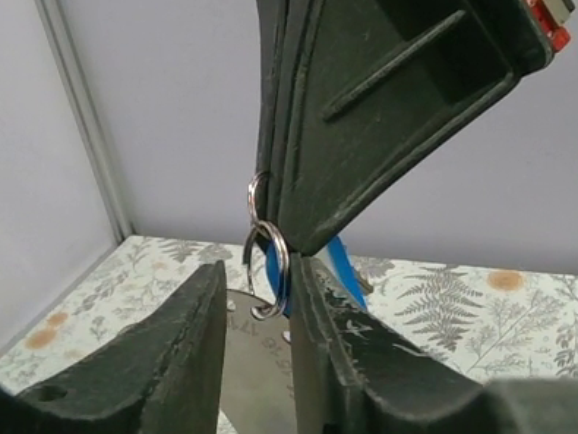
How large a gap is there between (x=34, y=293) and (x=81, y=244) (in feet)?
0.37

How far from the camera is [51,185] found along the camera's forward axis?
90.2cm

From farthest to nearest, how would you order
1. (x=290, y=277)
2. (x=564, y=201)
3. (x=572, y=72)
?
(x=564, y=201) > (x=572, y=72) > (x=290, y=277)

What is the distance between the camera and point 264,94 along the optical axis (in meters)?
0.17

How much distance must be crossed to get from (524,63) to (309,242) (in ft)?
0.25

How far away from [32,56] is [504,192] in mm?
651

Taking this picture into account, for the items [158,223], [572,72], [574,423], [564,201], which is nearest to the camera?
[574,423]

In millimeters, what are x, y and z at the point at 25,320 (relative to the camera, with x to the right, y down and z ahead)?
(-372, 145, 875)

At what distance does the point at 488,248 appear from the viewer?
80.7 centimetres

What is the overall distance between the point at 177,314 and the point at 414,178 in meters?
0.72

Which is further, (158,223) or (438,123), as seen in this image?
(158,223)

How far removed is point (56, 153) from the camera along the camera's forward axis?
90.5cm

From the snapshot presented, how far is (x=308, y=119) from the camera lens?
6.03 inches

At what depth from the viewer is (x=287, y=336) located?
14.9 centimetres

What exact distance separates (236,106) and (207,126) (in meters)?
0.06

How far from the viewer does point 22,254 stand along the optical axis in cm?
86.3

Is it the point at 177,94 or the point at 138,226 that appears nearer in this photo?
the point at 177,94

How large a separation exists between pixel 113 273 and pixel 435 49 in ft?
2.72

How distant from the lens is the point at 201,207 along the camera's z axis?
96.1 cm

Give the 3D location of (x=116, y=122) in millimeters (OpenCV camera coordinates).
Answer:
(-263, -144, 939)

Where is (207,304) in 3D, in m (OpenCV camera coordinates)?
(-0.014, 0.015, 0.110)

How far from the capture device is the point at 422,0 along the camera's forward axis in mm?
168
